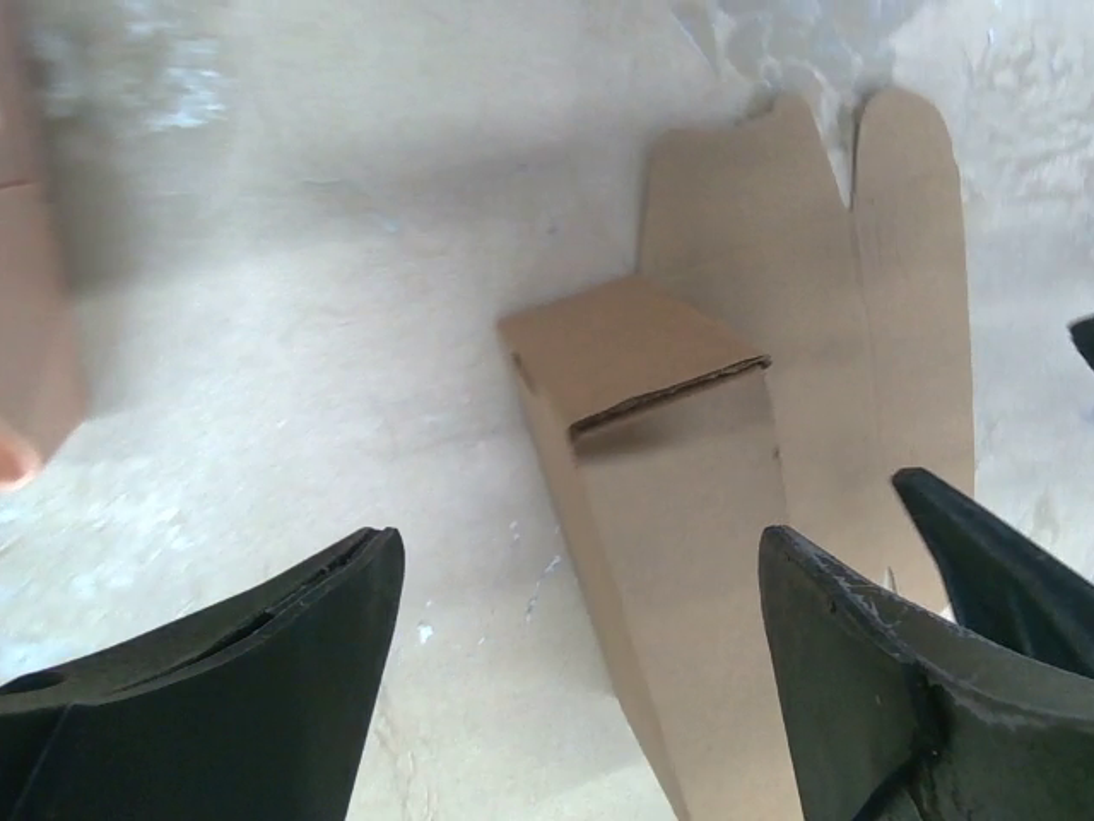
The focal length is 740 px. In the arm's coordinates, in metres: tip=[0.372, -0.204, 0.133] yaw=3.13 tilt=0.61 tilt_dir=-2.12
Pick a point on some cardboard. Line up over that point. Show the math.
Cardboard: pixel (638, 375)
Going straight down, the gripper lands at: (477, 389)
Error right in the picture: about 0.025 m
Error up in the picture: about 0.024 m
Picture right, in the arm's axes = (cos(yaw), sin(yaw)) = (cos(3.13), sin(3.13)) = (-1.000, 0.012)
Picture up, in the arm's axes = (-sin(yaw), cos(yaw)) = (-0.012, -1.000)
Move = error right * picture right + error up * picture up = 0.025 * (-1.000, 0.012) + 0.024 * (-0.012, -1.000) = (-0.025, -0.024) m
Target = tip + move = (0.372, -0.204) + (-0.025, -0.024) = (0.347, -0.228) m
Length of the move = sqrt((-0.025)^2 + (-0.024)^2) = 0.035 m
Lined up before moving (within 0.02 m)? 0.035 >= 0.02, so no
